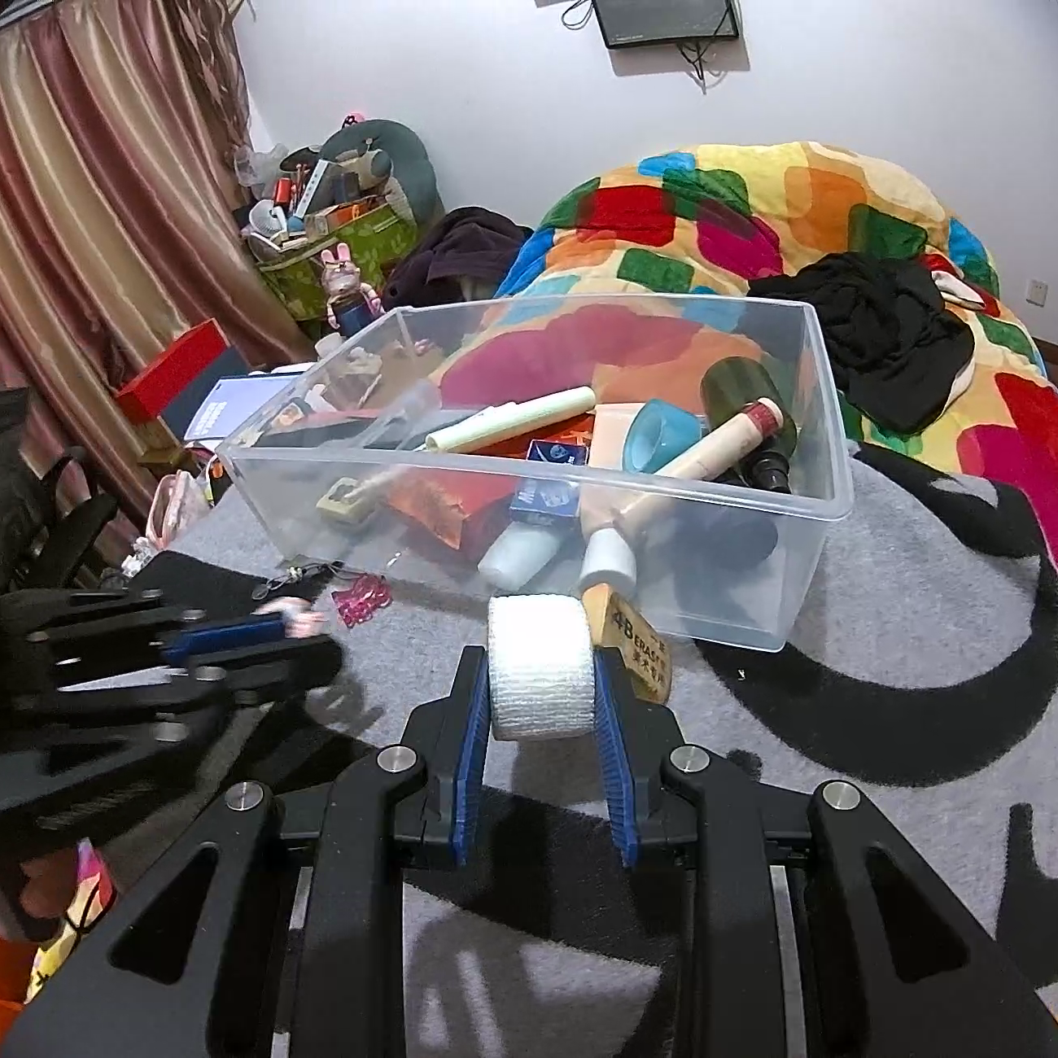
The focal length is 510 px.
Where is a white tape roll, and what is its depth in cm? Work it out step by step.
Position in the image: (538, 637)
Opposite edges: (537, 595), (544, 738)
Size in the image = sqrt((544 - 537)^2 + (738 - 595)^2) = 143 px
True size ≈ 3.5 cm
Distance = focal length * true size / size in the image = 510 * 3.5 / 143 = 12.5 cm
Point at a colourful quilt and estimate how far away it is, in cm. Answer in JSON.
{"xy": [701, 218], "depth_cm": 61.2}
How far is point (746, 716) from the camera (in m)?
0.147
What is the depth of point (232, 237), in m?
1.398
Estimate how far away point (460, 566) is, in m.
0.192
